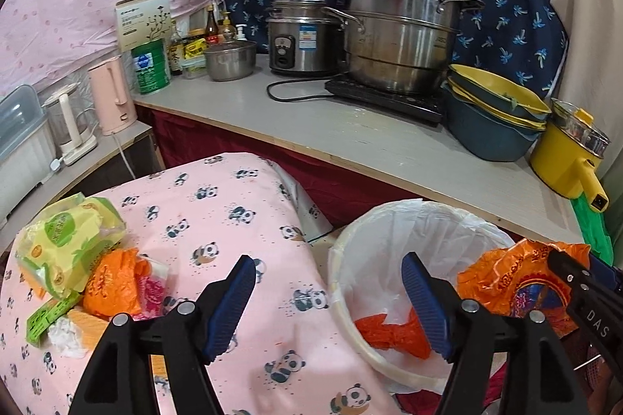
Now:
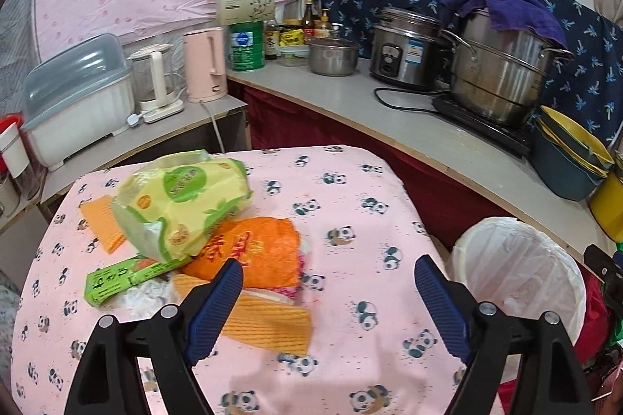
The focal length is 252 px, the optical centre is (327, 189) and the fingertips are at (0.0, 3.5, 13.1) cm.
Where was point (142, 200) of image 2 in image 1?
[36, 250]
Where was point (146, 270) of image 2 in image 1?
[54, 309]
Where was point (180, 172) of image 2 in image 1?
[55, 220]
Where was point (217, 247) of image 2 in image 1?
[92, 282]
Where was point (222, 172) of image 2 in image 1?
[85, 213]
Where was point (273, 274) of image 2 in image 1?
[119, 303]
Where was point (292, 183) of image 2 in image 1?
[169, 205]
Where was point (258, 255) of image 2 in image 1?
[109, 287]
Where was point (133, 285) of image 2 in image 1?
[51, 323]
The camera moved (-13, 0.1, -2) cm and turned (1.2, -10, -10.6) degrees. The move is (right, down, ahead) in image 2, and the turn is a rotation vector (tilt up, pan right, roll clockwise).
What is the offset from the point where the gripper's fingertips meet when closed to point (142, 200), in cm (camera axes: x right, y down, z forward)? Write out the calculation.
Same point in image 1: (36, 250)
Lens distortion: too large to triangulate
Depth ≈ 19.5 cm
Right of the camera ≈ -17.8 cm
Down from the camera ≈ 1.1 cm
From the fingertips = (right, down, depth) − fingertips = (-17.8, 1.1, 19.5) − (0.0, 3.5, 13.1) = (-17.8, -2.4, 6.4) cm
Would the fingertips close on that exact spot? no
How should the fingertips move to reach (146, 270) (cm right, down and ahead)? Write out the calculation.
Same point in image 1: (54, 309)
Lens distortion: too large to triangulate
Depth ≈ 20.2 cm
Right of the camera ≈ -18.8 cm
Down from the camera ≈ 8.4 cm
From the fingertips = (right, down, depth) − fingertips = (-18.8, 8.4, 20.2) − (0.0, 3.5, 13.1) = (-18.8, 4.9, 7.1) cm
Would the fingertips close on that exact spot? no
